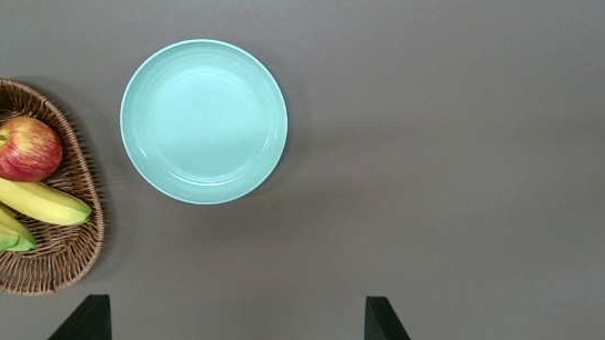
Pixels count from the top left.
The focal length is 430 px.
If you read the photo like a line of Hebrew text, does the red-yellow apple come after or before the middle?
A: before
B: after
B: after
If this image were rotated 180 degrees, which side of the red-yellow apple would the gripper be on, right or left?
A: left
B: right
A: left
